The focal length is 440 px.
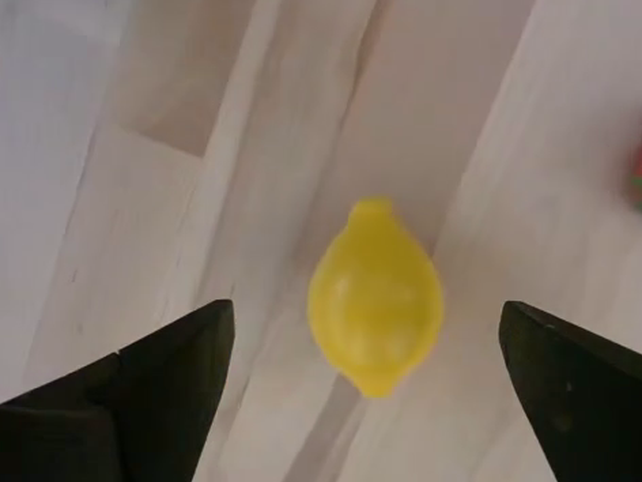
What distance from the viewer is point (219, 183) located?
0.167 m

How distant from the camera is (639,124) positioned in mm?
143

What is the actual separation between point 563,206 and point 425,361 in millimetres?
73

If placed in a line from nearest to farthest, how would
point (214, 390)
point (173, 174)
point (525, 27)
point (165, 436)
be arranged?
point (165, 436)
point (214, 390)
point (525, 27)
point (173, 174)

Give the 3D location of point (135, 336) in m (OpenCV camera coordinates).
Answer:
(-0.075, 0.039, 0.179)

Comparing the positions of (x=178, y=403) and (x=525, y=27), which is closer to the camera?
(x=178, y=403)

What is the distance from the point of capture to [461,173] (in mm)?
153

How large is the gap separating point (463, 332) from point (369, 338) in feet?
0.173

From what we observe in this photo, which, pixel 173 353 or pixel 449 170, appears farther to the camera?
pixel 449 170

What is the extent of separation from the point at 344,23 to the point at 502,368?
0.444 ft

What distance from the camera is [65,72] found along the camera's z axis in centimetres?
17.4

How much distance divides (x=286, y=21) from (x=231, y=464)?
0.564 feet

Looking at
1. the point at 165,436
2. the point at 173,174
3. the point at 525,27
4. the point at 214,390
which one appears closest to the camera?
the point at 165,436

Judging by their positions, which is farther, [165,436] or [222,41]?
[222,41]

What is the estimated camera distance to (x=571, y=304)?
15.1 centimetres

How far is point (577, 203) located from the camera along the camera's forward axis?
0.148 meters

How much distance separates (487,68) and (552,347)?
4.09 inches

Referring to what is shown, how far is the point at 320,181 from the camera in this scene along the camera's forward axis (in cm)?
16.1

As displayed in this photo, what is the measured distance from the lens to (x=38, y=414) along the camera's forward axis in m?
0.045

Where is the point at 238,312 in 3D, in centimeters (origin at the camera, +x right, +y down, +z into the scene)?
(-3.2, 2.8, 17.1)

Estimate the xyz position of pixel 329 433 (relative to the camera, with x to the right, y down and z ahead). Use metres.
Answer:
(0.004, 0.074, 0.169)

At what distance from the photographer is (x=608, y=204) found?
0.481 ft

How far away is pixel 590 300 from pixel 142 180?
6.72 inches
